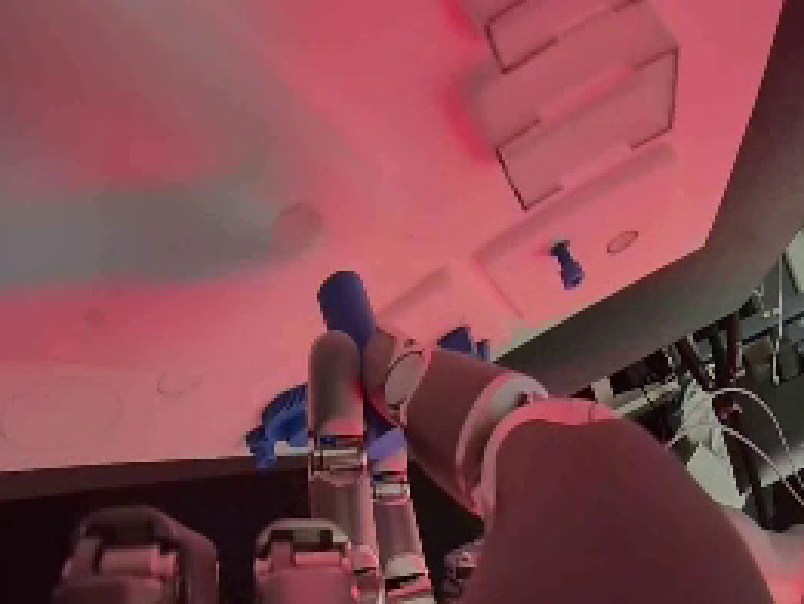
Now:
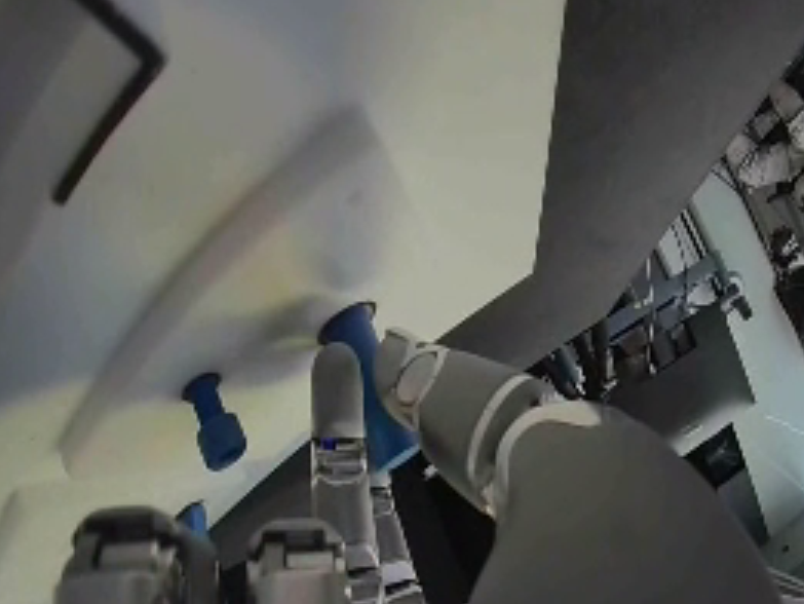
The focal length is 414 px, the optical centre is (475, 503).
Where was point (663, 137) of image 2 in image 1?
[791, 166]
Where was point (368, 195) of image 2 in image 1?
[656, 176]
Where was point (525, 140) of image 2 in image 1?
[718, 163]
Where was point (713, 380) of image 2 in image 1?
out of view
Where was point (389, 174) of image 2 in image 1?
[665, 169]
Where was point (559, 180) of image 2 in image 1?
[728, 186]
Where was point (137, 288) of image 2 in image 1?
[573, 181]
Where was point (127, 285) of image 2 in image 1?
[572, 178]
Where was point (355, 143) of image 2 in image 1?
[661, 153]
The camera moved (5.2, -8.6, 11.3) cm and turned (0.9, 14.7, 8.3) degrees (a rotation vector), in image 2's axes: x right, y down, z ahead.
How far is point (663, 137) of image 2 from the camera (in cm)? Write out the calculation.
Match in image 1: (791, 166)
Lens distortion: too large to triangulate
Depth by eye ≈ 16.3 cm
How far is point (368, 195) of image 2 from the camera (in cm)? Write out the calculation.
Match in image 1: (656, 176)
Lens distortion: too large to triangulate
Depth by eye ≈ 8.8 cm
